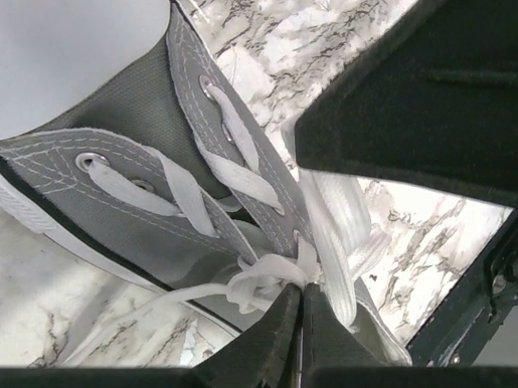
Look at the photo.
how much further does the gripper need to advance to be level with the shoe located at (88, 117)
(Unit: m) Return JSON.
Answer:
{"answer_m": 0.027}
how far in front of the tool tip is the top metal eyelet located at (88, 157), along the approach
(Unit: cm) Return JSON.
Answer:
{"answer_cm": 2.1}
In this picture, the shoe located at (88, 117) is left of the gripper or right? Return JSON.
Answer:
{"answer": "left"}
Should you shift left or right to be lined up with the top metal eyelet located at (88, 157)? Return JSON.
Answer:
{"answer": "left"}
